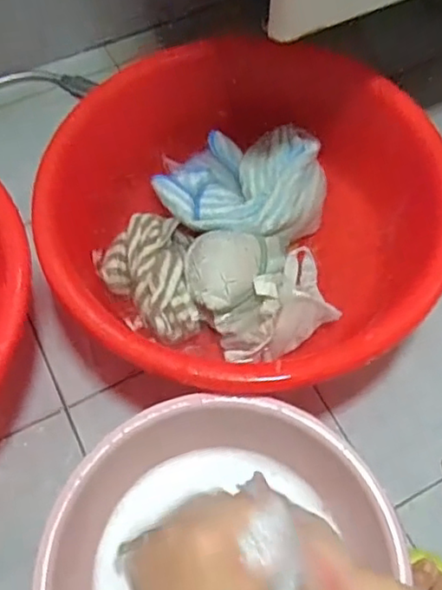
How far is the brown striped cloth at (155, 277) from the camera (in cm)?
79.6
